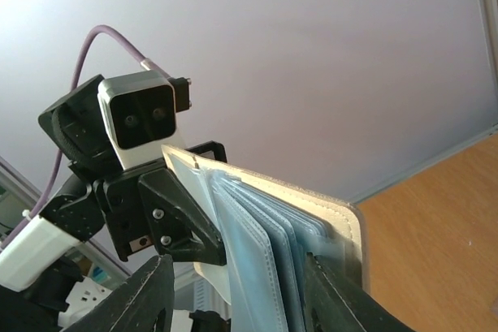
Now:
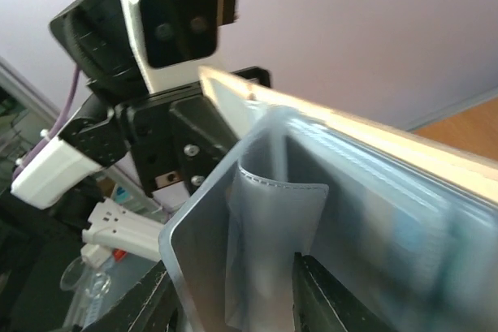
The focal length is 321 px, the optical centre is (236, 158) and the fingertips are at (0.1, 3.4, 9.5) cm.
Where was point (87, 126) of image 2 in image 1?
[67, 202]
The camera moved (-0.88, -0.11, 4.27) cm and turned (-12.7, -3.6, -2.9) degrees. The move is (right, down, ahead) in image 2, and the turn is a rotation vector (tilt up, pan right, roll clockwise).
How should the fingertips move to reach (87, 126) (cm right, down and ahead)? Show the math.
In image 1: (67, 202)
Lens distortion: small
Without the rotation = (67, 202) rotated by (12.7, 3.6, 2.9) degrees = (92, 122)
Parallax in x = 92 - 87 = 5 px, too small to triangulate
Estimated depth ≈ 28.7 cm
Right of the camera ≈ -13.5 cm
Down from the camera ≈ -2.9 cm
Offset = (right, down, depth) - fingertips = (-13.5, -2.9, 28.7) - (0.1, 3.4, 9.5) = (-13.6, -6.3, 19.2) cm
Between the fingers? no
